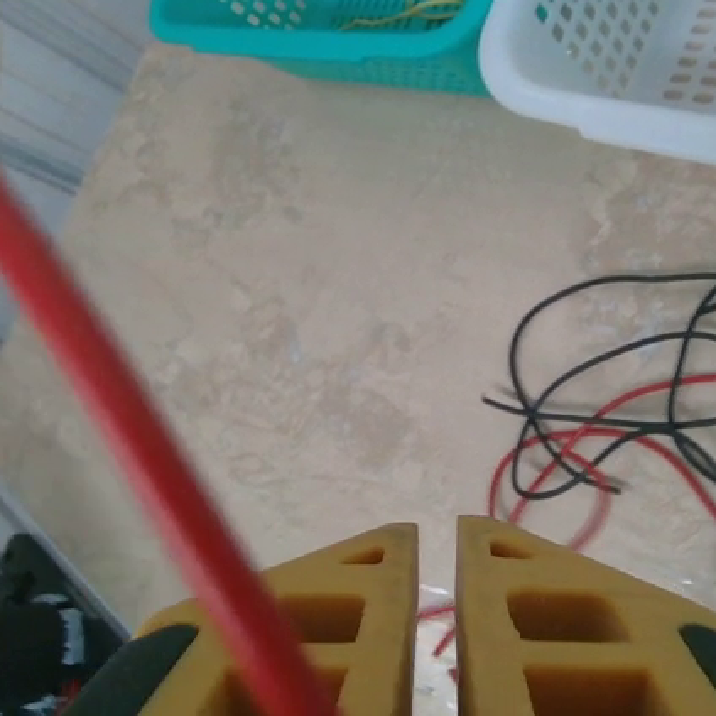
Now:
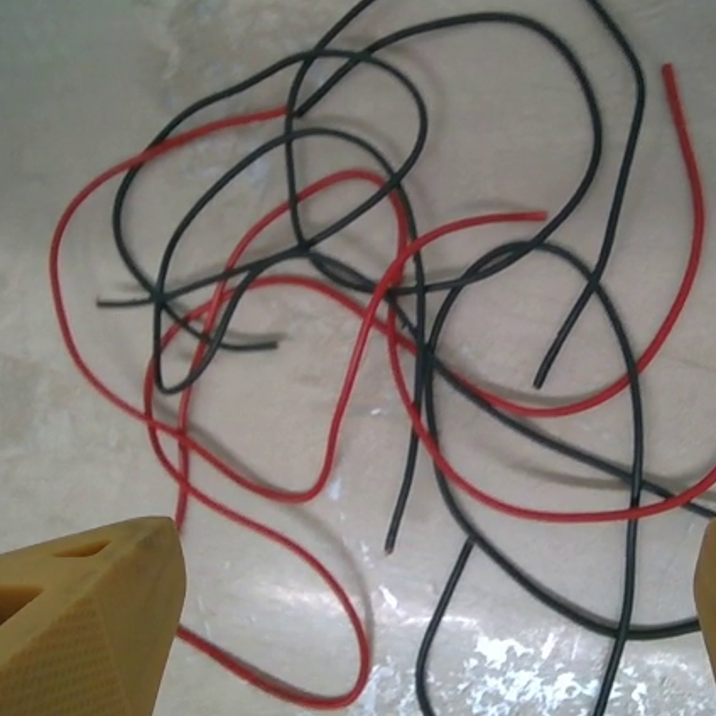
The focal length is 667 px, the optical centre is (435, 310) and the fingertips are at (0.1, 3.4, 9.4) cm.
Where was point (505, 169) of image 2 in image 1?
out of view
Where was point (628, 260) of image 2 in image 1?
out of view
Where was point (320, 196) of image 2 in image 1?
[698, 387]
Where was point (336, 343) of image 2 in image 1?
[670, 510]
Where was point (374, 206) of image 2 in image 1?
out of view
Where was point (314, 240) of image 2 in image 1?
[684, 425]
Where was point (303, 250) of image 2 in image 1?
[670, 429]
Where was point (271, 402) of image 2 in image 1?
[594, 532]
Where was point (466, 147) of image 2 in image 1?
out of view
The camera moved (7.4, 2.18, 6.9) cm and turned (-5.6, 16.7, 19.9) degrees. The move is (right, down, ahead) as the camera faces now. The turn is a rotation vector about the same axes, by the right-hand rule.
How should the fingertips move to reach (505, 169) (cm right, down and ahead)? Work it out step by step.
In image 1: out of view, so can't triangulate
Depth ≈ 24.2 cm
Right of the camera = (x - centre x) * depth / focal length = (505 - 435) * 24.2 / 667 = 2.5 cm
Down from the camera = (y - centre y) * depth / focal length = (169 - 310) * 24.2 / 667 = -5.1 cm
Offset = (right, down, depth) - fingertips = (2.5, -5.1, 24.2) - (0.1, 3.4, 9.4) = (2.4, -8.5, 14.8) cm
Would the fingertips close on that exact spot? no
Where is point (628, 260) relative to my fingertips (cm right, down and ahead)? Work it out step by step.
In image 1: out of view, so can't triangulate
Depth ≈ 23.0 cm
Right of the camera = (x - centre x) * depth / focal length = (628 - 435) * 23.0 / 667 = 6.7 cm
Down from the camera = (y - centre y) * depth / focal length = (260 - 310) * 23.0 / 667 = -1.7 cm
Offset = (right, down, depth) - fingertips = (6.7, -1.7, 23.0) - (0.1, 3.4, 9.4) = (6.6, -5.1, 13.6) cm
Would the fingertips close on that exact spot? no
